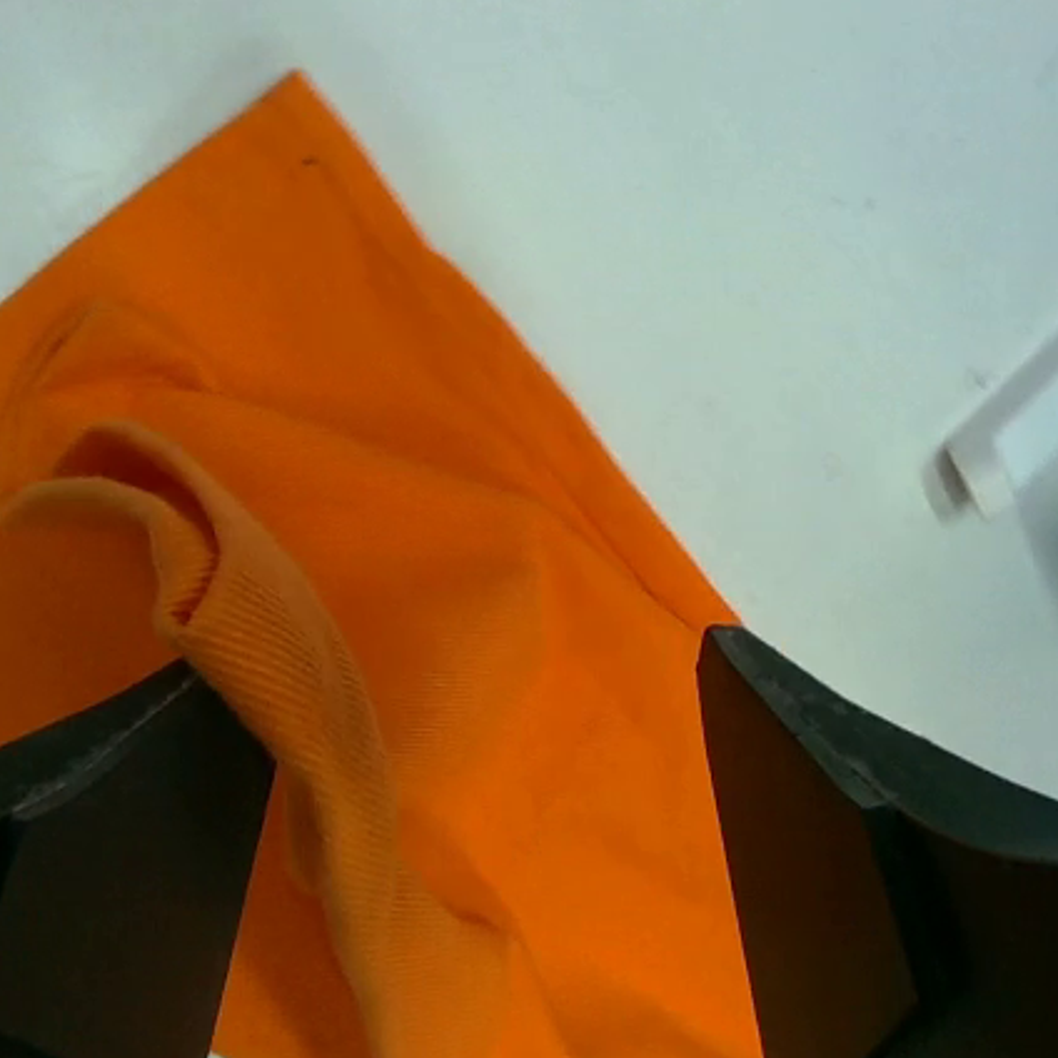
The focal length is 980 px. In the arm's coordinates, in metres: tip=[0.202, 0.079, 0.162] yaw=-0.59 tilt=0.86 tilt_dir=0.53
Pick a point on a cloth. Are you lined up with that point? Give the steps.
Cloth: pixel (400, 560)
Spot straight below the gripper: (301, 536)
Gap right in the picture ≈ 0.027 m
Gap up in the picture ≈ -0.008 m
Picture right, in the arm's axes = (cos(yaw), sin(yaw)) = (cos(-0.59), sin(-0.59)) = (0.831, -0.556)
Picture up, in the arm's axes = (-sin(yaw), cos(yaw)) = (0.556, 0.831)
Move = gap right × picture right + gap up × picture up = 0.027 × (0.831, -0.556) + (-0.008) × (0.556, 0.831) = (0.018, -0.022) m
Target = tip + move = (0.202, 0.079) + (0.018, -0.022) = (0.220, 0.057) m
Distance to move = √(0.018² + (-0.022)²) = 0.028 m
Lined up (within 0.02 m)? 0.028 ≥ 0.02, so no
